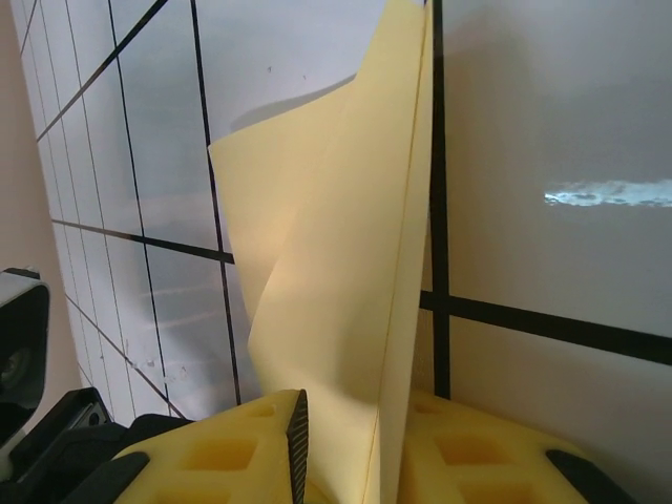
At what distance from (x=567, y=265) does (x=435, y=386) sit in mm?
39

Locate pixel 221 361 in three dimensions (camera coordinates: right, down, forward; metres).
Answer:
(-0.049, 0.045, 0.176)

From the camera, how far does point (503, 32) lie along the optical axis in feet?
0.214

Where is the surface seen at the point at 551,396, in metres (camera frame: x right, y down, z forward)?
(0.036, 0.023, 0.069)

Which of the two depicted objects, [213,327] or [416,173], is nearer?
[416,173]

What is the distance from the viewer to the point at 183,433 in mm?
70

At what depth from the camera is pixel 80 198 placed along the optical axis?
1.190 feet

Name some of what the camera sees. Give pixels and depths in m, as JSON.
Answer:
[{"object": "paper", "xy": [336, 263], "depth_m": 0.091}]

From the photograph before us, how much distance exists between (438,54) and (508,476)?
0.227 feet

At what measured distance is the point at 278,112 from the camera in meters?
0.115

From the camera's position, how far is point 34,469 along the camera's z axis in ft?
0.395

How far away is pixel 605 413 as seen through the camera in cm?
6.3

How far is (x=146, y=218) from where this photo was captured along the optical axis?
223mm

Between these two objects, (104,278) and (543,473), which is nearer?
(543,473)

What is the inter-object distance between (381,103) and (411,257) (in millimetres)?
29

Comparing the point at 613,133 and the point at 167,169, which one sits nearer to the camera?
the point at 613,133

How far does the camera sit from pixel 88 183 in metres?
0.325
